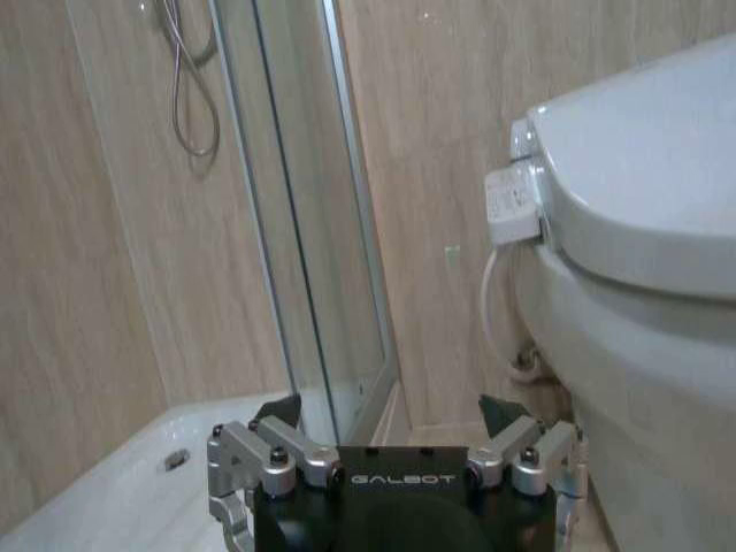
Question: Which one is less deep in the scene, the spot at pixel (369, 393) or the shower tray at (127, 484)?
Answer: The spot at pixel (369, 393) and the shower tray at (127, 484) differ in depth, and the closer of them is the spot at pixel (369, 393).

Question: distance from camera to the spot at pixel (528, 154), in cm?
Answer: Looking through the camera, the spot at pixel (528, 154) is about 68.9 cm away.

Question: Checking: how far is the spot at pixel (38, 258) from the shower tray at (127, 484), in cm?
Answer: The distance separating the spot at pixel (38, 258) and the shower tray at (127, 484) is roughly 50.4 cm.

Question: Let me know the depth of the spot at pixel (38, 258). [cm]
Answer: From the look of it, the spot at pixel (38, 258) is 96.7 cm from the camera.

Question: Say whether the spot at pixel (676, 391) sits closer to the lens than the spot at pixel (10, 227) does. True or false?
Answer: true

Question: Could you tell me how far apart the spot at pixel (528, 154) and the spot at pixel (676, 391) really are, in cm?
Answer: The straight-line distance between the spot at pixel (528, 154) and the spot at pixel (676, 391) is 44.0 cm.

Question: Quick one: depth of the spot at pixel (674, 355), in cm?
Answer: Seen from the camera, the spot at pixel (674, 355) lies at a depth of 32.4 cm.

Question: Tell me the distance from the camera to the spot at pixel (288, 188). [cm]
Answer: The spot at pixel (288, 188) has a depth from the camera of 64.2 cm.

